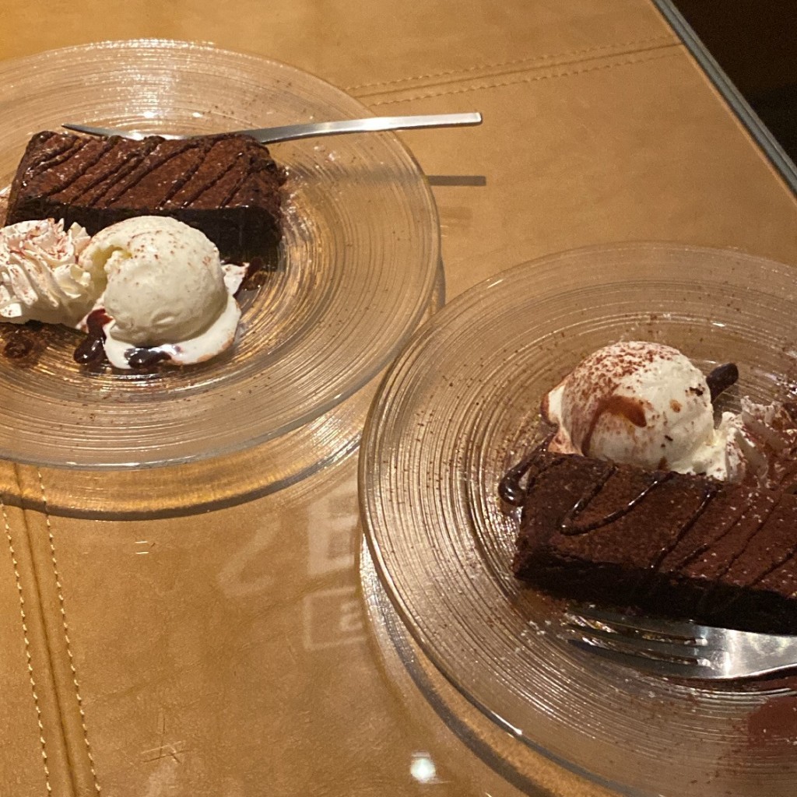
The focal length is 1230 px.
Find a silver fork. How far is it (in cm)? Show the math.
Location: (320, 126)
Endpoints: (61, 126), (479, 120)
Size in the image = sqrt((479 - 61)^2 + (126 - 120)^2) = 418 px
True size: about 17.2 cm
Distance = focal length * true size / size in the image = 1230 * 17.2 / 418 = 50.6 cm
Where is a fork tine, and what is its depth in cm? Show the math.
Location: (646, 661)
Endpoints: (568, 640), (718, 675)
Size in the image = sqrt((718 - 568)^2 + (675 - 640)^2) = 154 px
True size: about 4.7 cm
Distance = focal length * true size / size in the image = 1230 * 4.7 / 154 = 37.5 cm
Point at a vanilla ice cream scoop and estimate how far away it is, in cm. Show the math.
Location: (642, 411)
Endpoints: (552, 391), (735, 438)
Size in the image = sqrt((735 - 552)^2 + (438 - 391)^2) = 189 px
True size: about 6.5 cm
Distance = focal length * true size / size in the image = 1230 * 6.5 / 189 = 42.3 cm
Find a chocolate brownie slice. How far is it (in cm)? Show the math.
Location: (155, 186)
Endpoints: (15, 173), (281, 198)
Size in the image = sqrt((281 - 15)^2 + (198 - 173)^2) = 267 px
True size: about 10.5 cm
Distance = focal length * true size / size in the image = 1230 * 10.5 / 267 = 48.4 cm
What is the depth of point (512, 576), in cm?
39.6
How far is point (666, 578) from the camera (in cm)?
38.8
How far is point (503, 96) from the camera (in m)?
0.563
